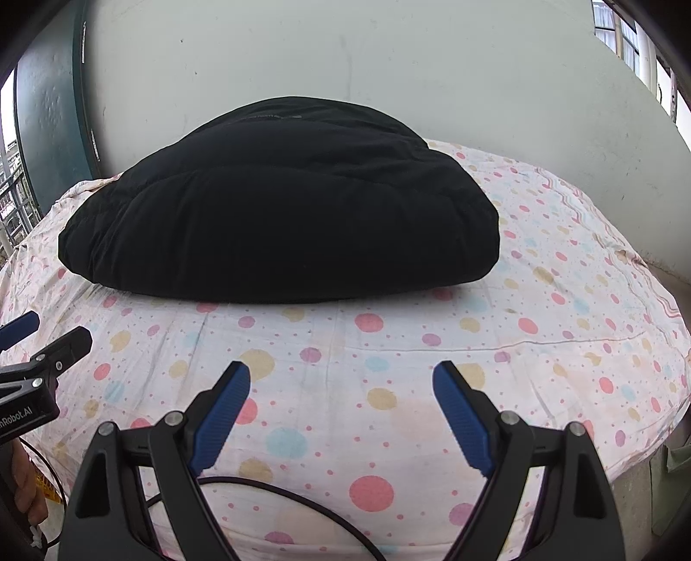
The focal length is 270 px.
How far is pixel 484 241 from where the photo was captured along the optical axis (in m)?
0.211

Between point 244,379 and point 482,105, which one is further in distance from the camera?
point 482,105

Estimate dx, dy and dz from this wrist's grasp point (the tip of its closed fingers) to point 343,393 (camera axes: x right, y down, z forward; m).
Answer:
(0.000, 0.039, 0.056)

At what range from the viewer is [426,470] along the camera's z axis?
0.461ft

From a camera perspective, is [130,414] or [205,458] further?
[130,414]

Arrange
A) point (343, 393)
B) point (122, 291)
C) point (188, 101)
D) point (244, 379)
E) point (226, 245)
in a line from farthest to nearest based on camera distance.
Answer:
point (188, 101) → point (122, 291) → point (226, 245) → point (343, 393) → point (244, 379)

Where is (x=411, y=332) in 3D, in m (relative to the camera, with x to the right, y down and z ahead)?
(0.061, 0.037, 0.228)

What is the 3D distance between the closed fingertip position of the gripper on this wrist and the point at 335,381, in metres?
0.072

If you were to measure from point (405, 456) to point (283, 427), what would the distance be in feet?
0.280

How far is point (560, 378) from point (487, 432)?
0.201 m

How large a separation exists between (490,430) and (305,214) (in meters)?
0.193

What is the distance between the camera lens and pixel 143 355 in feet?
0.645

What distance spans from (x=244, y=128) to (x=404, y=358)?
262 mm

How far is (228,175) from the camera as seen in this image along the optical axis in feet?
0.666

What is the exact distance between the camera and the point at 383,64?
0.500m

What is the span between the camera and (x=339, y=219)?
20.9 centimetres

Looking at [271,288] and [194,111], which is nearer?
[271,288]

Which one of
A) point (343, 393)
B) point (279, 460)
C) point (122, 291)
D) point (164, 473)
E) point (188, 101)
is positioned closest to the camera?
point (164, 473)

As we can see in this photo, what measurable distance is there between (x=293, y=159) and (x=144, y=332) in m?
0.224

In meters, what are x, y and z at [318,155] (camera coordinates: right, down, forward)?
(-0.020, -0.114, 0.203)

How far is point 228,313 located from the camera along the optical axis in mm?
240

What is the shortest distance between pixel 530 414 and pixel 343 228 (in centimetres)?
22.0

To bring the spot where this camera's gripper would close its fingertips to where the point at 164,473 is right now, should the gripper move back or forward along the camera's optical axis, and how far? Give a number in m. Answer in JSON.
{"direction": "back", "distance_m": 0.085}

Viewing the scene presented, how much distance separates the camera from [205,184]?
20.3 centimetres

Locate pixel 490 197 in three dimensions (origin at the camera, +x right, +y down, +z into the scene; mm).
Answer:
(284, -178, 432)

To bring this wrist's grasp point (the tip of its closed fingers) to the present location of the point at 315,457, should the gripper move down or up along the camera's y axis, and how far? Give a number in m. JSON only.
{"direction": "down", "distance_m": 0.073}

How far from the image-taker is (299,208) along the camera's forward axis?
0.207m
